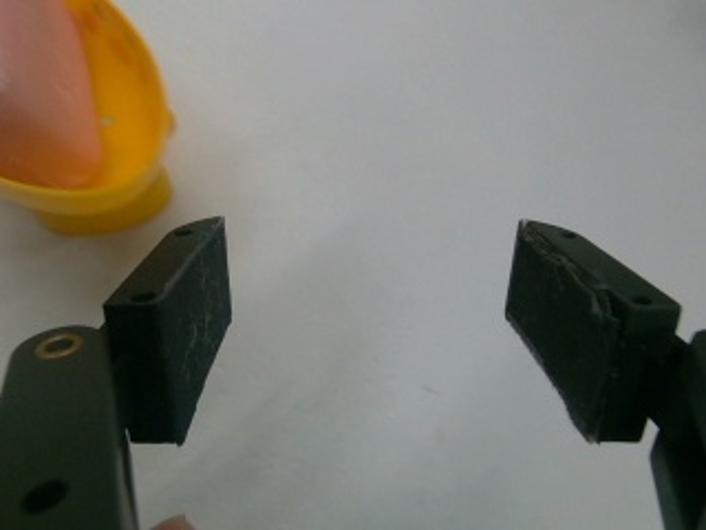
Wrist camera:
1. Check whether the distance from the camera to the bowl at (120, 184) exceeds 30 centimetres. Answer yes or no.
no
2. Check whether the distance from the camera to the point at (530, 497) exceeds 30 centimetres. Answer yes or no.
no
3. Check whether the distance from the camera to the point at (360, 442) exceeds 39 centimetres. Answer yes or no.
no
4. Check whether the distance from the camera to the point at (437, 173) exceeds 33 centimetres. Answer yes or no.
no
5. Check whether the distance from the camera to the point at (252, 171) exceeds 40 centimetres. Answer yes or no.
no
